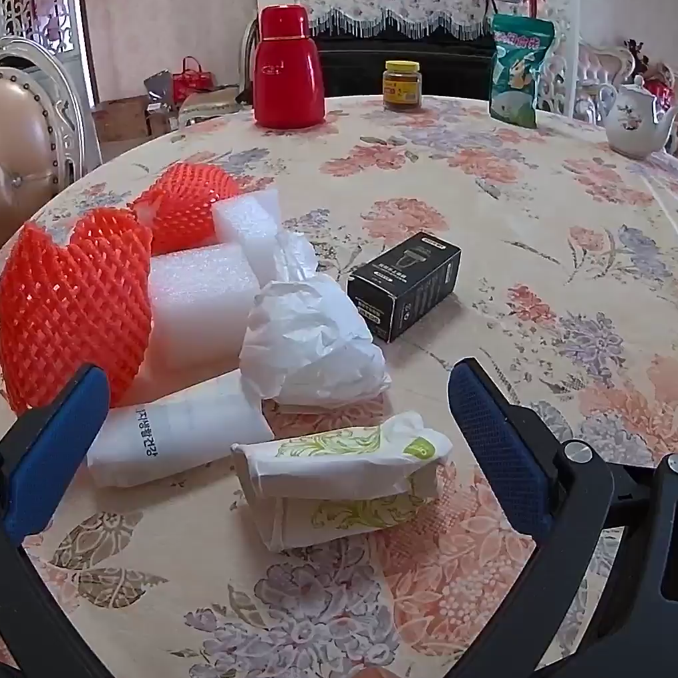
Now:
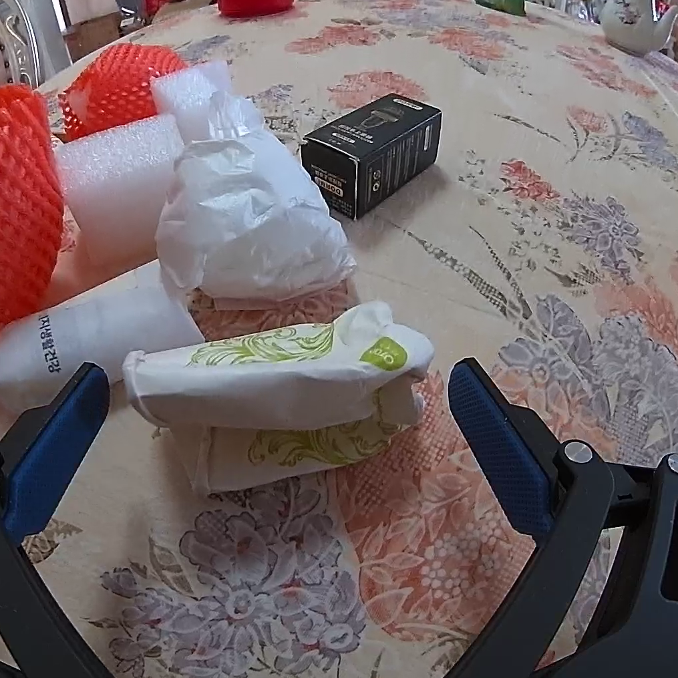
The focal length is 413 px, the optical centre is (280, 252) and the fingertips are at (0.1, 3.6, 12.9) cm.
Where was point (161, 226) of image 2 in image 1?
[246, 348]
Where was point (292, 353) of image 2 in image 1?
[352, 448]
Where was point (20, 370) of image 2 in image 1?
[116, 452]
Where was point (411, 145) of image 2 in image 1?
[435, 280]
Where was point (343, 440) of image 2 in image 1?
[382, 511]
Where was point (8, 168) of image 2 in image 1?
[118, 286]
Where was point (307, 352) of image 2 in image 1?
[363, 447]
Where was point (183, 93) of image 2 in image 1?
[245, 223]
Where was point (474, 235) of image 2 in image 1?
[483, 354]
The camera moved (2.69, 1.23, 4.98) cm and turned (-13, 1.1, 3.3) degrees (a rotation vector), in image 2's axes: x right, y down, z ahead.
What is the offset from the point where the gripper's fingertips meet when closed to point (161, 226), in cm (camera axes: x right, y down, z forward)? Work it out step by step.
Match in image 1: (246, 348)
Lens distortion: small
With the camera's turn undone = (246, 348) rotated by (13, -1.1, -3.3) degrees = (242, 255)
Parallax in x = 242 − 161 = 81 px
Pixels from centre = 242 − 280 = -38 px
Depth = (focal length × move right − pixels from centre × move ahead) / parallax = (413 × 2.69 − (-38) × 4.98) / 81 = (1110.97 − (-189.24)) / 81 = 1300.21 / 81 = 16.1 cm
Right of the camera = (x − centre x) × depth / focal length = (161 − 280) × 16.1 / 413 = -4.6 cm
Down from the camera = (y − centre y) × depth / focal length = (226 − 252) × 16.1 / 413 = -1.0 cm
From the fingertips = (right, down, depth) − fingertips = (-4.6, -1.0, 16.1) − (0.1, 3.6, 12.9) = (-4.7, -4.6, 3.2) cm
Between the fingers? no
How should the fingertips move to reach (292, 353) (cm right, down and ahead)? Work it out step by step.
Match in image 1: (352, 448)
Lens distortion: too large to triangulate
Depth by eye ≈ 12.0 cm
Right of the camera = (x − centre x) × depth / focal length = (292 − 280) × 12.0 / 413 = 0.3 cm
Down from the camera = (y − centre y) × depth / focal length = (353 − 252) × 12.0 / 413 = 2.9 cm
From the fingertips = (right, down, depth) − fingertips = (0.3, 2.9, 12.0) − (0.1, 3.6, 12.9) = (0.2, -0.7, -0.9) cm
Between the fingers? yes
